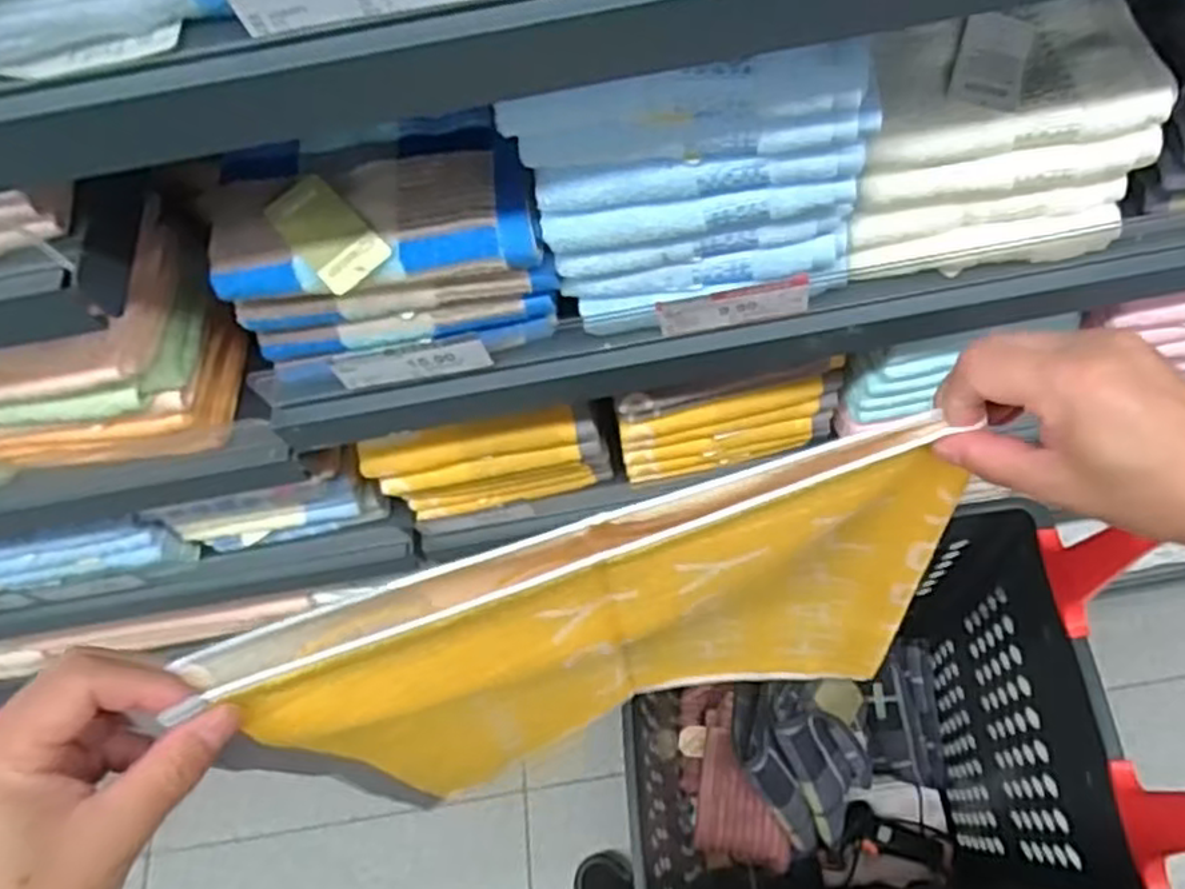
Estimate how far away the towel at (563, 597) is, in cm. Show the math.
Opposite edges: (164, 730), (967, 479)
True size ~ 49.0 cm
Size in pixels = sqrt((967 - 164)**2 + (730 - 479)**2) = 841 px
Focal length ~ 860 px
Depth = focal length * true size / size in pixels = 860 * 49.0 / 841 = 50.1 cm
